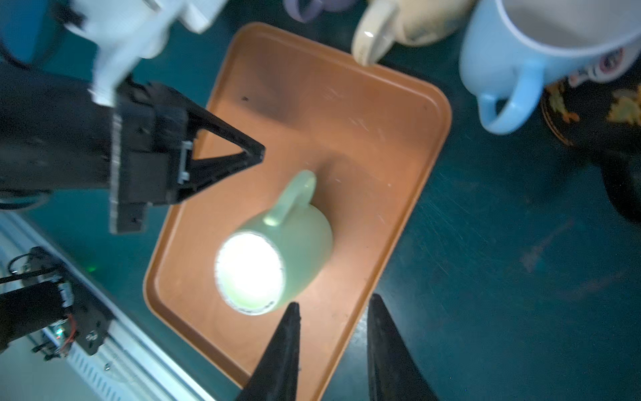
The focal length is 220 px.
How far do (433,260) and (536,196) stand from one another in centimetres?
10.9

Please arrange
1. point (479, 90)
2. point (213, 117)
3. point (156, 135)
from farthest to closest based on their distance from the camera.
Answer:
point (479, 90)
point (213, 117)
point (156, 135)

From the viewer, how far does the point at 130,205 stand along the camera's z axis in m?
0.129

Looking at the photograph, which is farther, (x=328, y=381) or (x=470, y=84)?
(x=328, y=381)

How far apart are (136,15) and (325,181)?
0.195 metres

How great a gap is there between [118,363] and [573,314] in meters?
0.572

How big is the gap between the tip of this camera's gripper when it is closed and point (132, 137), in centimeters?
12.6

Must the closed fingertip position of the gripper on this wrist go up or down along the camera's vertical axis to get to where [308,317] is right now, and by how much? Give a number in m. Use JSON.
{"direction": "down", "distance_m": 0.093}

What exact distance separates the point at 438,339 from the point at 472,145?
187 mm

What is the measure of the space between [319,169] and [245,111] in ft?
0.408

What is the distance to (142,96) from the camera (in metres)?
0.120

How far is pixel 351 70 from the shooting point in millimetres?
259

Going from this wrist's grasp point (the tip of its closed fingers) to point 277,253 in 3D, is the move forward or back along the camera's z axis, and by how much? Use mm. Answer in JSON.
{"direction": "forward", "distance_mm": 70}

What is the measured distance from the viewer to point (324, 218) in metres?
0.253

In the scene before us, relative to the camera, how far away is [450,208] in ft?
0.756

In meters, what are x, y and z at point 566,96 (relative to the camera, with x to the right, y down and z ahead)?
(0.217, -0.074, 0.198)

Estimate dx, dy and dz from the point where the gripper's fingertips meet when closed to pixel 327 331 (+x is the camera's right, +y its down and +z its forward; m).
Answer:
(0.007, 0.105, 0.165)

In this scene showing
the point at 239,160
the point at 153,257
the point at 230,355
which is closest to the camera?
the point at 239,160

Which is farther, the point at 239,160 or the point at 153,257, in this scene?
the point at 153,257

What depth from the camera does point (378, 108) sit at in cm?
25.0

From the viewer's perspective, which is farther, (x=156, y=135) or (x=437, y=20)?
(x=437, y=20)

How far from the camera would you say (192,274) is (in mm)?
310

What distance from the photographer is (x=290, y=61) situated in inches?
10.97

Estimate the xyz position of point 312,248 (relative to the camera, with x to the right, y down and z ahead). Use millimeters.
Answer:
(-8, 53, 207)

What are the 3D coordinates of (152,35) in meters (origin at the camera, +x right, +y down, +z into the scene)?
(-0.088, -0.073, 0.117)

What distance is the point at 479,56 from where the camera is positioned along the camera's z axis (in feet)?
0.585

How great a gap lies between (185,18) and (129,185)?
0.090 meters
